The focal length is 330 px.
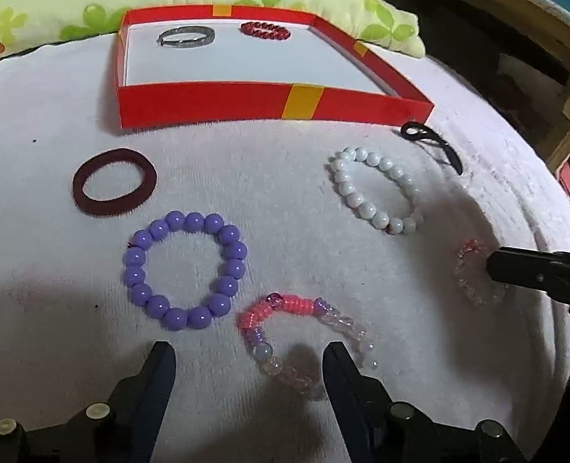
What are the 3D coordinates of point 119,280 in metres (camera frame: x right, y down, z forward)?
(-0.072, 0.020, 0.127)

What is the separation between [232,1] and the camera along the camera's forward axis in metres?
0.360

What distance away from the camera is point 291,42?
0.350m

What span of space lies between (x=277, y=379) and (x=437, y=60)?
76.4 centimetres

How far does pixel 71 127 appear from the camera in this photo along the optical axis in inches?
7.28

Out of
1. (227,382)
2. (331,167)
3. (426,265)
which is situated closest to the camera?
(227,382)

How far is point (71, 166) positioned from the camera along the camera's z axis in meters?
0.162

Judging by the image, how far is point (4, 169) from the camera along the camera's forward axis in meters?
0.149

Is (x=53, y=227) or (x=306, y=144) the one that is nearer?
(x=53, y=227)

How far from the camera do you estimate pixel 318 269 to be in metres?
0.155

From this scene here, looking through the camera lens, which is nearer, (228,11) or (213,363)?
(213,363)

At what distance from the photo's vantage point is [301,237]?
0.539 ft

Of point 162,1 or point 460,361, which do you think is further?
point 162,1

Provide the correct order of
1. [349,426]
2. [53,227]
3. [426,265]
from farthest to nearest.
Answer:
[426,265], [53,227], [349,426]

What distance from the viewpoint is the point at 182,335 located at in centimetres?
12.0

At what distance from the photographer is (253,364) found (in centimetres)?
12.0

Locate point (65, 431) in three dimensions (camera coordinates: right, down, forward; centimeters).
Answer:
(-5.3, 4.8, 5.5)

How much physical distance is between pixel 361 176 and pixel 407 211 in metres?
0.037

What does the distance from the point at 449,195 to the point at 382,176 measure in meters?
0.061

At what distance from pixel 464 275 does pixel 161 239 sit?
0.574 feet

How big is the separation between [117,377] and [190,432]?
3.5cm

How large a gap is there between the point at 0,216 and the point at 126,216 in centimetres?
8.0

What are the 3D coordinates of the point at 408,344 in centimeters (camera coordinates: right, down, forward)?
(6.1, 5.2, 14.2)
